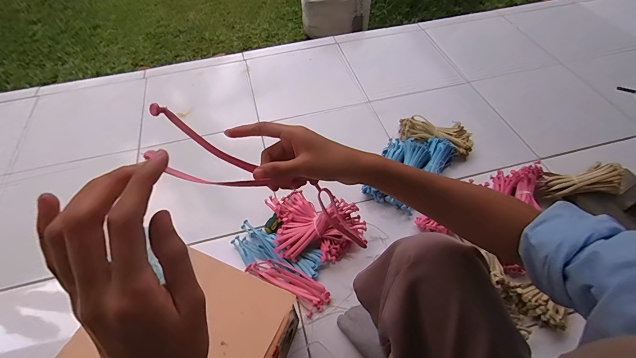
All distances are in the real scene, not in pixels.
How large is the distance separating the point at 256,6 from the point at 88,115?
1.295 metres

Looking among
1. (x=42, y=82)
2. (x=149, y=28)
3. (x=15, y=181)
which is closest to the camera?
(x=15, y=181)

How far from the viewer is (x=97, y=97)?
1.182 metres

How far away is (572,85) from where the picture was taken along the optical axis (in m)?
1.137

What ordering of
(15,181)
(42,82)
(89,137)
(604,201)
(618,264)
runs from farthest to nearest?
(42,82) > (89,137) > (15,181) > (604,201) > (618,264)

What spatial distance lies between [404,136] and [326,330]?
1.992 ft

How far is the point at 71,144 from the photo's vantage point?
1097 mm

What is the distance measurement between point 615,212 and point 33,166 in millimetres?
1666

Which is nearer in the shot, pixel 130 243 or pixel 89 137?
pixel 130 243

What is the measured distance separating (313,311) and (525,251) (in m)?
0.509

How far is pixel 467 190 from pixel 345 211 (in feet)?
1.501

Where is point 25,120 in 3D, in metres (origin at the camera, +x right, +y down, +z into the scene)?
(-0.997, -0.199, 1.110)

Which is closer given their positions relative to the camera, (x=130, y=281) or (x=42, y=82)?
(x=130, y=281)

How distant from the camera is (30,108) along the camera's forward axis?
1140mm

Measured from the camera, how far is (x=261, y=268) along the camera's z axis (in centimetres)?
76.2

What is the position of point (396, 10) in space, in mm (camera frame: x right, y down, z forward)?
(443, -953, 1832)

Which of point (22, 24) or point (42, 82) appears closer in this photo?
point (42, 82)

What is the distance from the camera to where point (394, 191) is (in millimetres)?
347

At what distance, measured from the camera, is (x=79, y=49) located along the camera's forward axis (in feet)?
5.682

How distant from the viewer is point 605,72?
1094 mm

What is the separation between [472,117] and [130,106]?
3.975 ft

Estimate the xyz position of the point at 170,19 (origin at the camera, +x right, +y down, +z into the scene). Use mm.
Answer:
(-860, -936, 1902)

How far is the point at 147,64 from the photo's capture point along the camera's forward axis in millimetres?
1704
